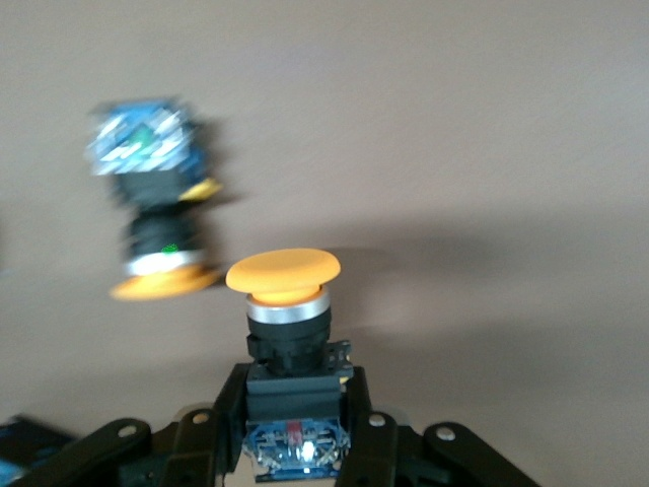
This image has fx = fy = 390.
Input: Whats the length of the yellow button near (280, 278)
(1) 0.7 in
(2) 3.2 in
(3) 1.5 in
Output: (3) 1.5 in
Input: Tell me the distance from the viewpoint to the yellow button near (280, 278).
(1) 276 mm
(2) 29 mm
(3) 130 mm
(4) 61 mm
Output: (3) 130 mm
